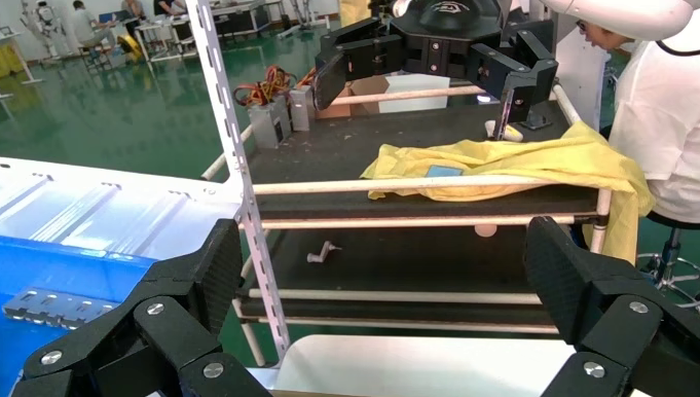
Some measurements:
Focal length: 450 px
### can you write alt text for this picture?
a black gripper faces a shelf with a yellow cloth draped over it, with people working in the background.

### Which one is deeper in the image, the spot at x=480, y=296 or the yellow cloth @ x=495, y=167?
The spot at x=480, y=296

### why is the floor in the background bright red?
it's actually green

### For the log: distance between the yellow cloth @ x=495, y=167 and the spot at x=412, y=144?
1.1 ft

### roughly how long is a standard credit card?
about 8.5 cm

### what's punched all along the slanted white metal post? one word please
holes

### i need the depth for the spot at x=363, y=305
4.6 ft

